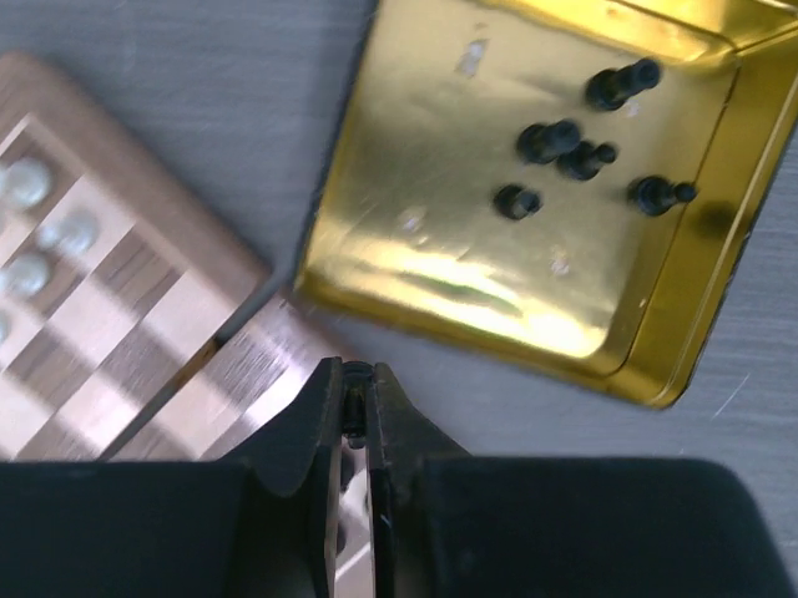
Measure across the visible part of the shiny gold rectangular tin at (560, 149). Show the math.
Real span ≈ 17.7 cm
Edge pixels: (356, 85), (755, 211)
Span in pixels = √((755 - 356)² + (211 - 85)²) = 418 px
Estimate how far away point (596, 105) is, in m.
0.248
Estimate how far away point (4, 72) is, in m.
0.225
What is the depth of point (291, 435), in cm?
9.0
